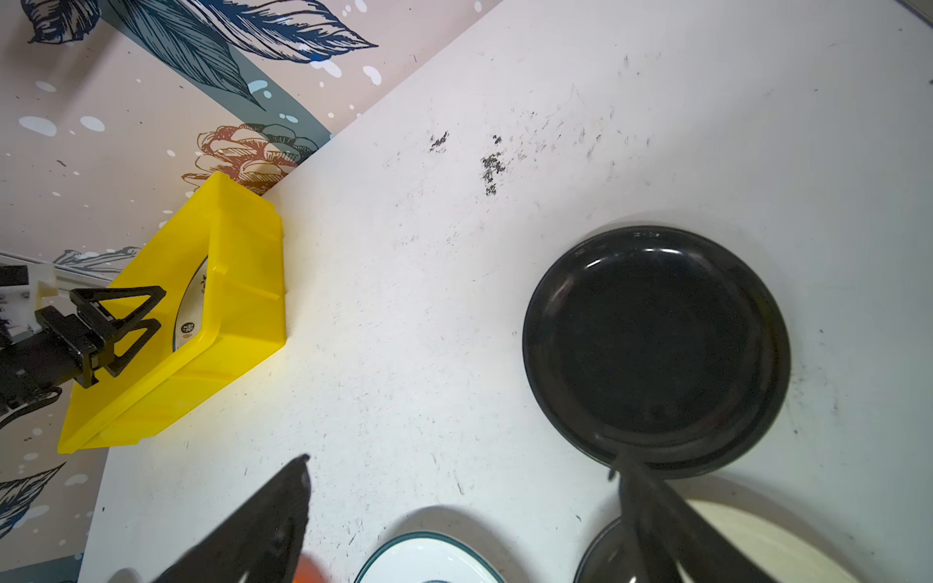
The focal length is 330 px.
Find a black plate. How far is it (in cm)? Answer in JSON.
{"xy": [656, 347], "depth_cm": 21.7}
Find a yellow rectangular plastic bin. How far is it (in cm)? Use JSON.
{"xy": [225, 227], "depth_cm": 39.8}
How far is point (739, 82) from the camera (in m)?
0.242
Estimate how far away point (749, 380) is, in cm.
17.9
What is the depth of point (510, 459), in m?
0.247
